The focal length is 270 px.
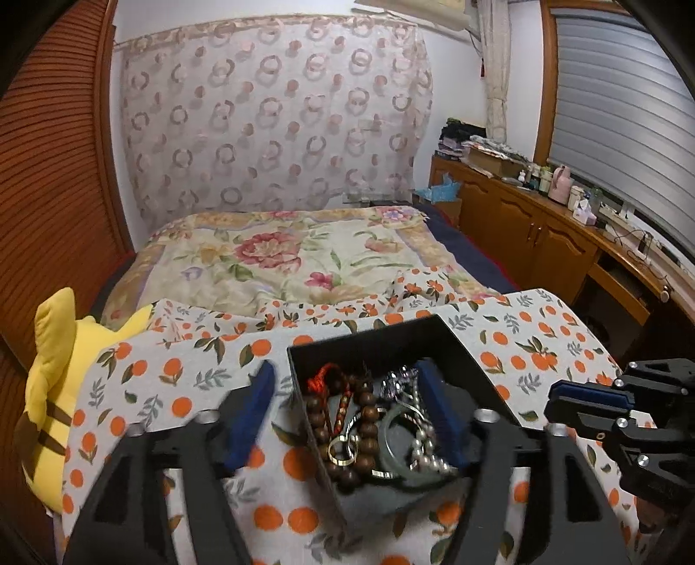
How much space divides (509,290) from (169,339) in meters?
0.998

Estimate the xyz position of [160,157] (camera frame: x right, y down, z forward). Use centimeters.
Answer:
(-132.1, -97.7, 135.4)

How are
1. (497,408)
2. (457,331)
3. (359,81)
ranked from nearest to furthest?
1. (497,408)
2. (457,331)
3. (359,81)

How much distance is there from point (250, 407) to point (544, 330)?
1.202 feet

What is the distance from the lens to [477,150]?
1.454 metres

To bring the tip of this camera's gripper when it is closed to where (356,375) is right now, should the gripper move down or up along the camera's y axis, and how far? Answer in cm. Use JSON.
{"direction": "down", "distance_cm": 3.1}

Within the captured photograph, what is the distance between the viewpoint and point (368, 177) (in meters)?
1.924

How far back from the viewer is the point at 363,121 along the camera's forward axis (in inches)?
64.64

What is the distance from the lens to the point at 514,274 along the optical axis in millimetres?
1372

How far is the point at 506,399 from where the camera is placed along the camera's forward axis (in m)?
0.213

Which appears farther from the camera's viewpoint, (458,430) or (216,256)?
(216,256)

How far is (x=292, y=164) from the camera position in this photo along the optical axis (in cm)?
173.2

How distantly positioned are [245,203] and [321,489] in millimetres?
1981

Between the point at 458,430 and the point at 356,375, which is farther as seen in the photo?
the point at 356,375

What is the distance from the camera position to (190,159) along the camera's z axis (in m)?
1.456

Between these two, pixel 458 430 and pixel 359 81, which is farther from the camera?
pixel 359 81

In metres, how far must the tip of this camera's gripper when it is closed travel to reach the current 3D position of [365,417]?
0.072

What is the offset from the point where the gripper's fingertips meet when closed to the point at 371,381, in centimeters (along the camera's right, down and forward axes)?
(2.0, 3.4, 7.8)

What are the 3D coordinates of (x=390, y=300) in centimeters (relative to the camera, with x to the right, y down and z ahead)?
(11.2, 1.0, 69.6)

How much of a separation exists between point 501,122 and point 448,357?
84.31 inches

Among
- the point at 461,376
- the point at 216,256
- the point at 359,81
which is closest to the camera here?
the point at 461,376

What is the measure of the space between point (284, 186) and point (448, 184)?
3.927 feet

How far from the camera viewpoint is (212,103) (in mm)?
1272

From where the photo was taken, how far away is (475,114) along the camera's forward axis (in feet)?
5.569

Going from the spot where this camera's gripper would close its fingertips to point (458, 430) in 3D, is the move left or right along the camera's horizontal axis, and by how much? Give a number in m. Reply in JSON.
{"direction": "right", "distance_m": 0.036}

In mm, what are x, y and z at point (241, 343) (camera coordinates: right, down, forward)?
(-107, 47, 253)

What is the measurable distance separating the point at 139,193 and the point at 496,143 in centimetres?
258.2
